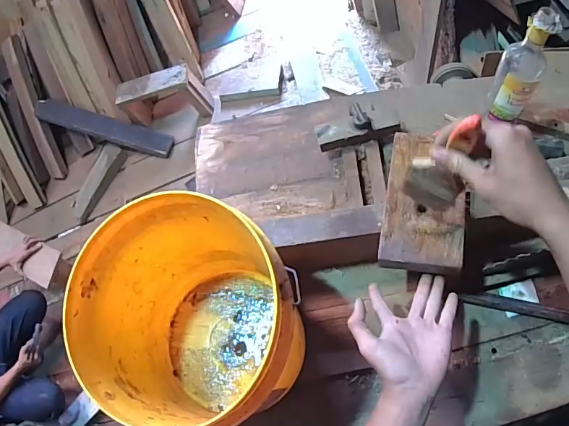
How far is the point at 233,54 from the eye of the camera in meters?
2.060

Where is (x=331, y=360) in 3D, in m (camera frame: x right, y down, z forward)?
(0.063, 0.214, 0.623)

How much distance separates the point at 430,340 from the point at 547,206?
0.713ft

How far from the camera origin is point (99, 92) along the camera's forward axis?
5.973 ft

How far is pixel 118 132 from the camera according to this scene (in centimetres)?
193.3

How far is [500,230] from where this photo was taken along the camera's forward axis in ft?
2.076

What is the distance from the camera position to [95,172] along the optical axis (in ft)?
6.281

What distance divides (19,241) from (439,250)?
5.032 ft

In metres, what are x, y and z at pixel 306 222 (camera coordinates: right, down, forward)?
(0.030, 0.013, 0.610)

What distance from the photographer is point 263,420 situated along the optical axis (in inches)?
23.88

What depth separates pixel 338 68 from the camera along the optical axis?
178.9 centimetres

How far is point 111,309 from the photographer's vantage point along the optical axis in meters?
0.550

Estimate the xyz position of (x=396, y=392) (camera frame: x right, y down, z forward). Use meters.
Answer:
(0.110, 0.187, 0.425)

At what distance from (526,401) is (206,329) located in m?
0.500

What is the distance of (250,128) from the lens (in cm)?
82.6

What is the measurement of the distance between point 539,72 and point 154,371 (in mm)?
725
